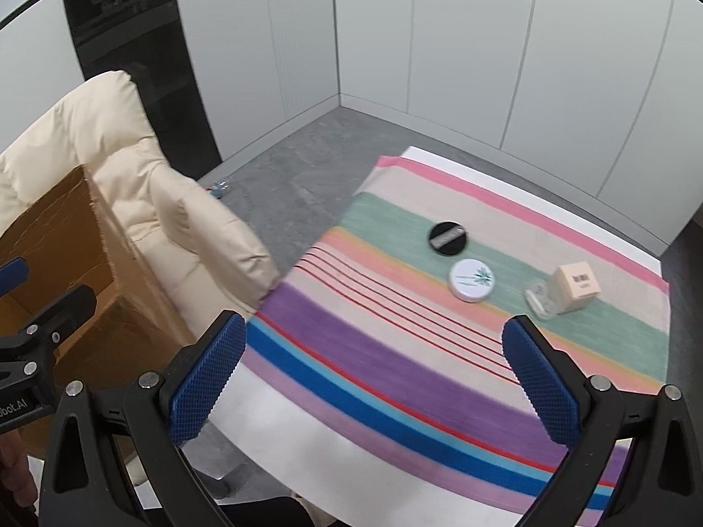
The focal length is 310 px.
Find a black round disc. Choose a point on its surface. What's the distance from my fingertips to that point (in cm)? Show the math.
Where the fingertips would meet: pixel (374, 312), depth ≈ 12.9 cm
Black round disc: pixel (446, 237), depth ≈ 40.5 cm
Ahead = object depth − fingertip depth = 40.5 − 12.9 = 27.6 cm
Right of the fingertips ≈ 9.9 cm
Down from the fingertips ≈ -2.2 cm
Total distance = √(ahead² + right² + down²) = √(27.6² + 9.9² + (-2.2)²) = 29.4 cm
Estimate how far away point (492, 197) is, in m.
0.48
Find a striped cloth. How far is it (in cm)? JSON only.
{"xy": [363, 336], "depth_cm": 33.1}
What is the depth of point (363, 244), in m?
0.41
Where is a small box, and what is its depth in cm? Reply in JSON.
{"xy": [574, 287], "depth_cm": 31.4}
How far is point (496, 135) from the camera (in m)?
1.18
